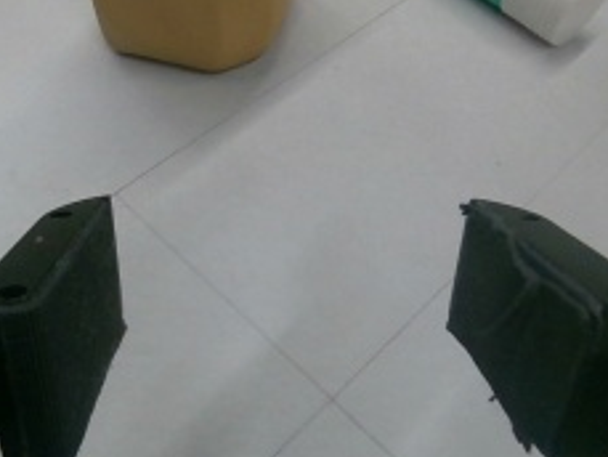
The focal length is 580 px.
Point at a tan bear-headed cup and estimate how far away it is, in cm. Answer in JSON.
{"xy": [189, 22], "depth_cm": 18.7}
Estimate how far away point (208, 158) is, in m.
0.189
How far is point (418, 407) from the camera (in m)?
0.149
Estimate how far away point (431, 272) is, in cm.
16.9
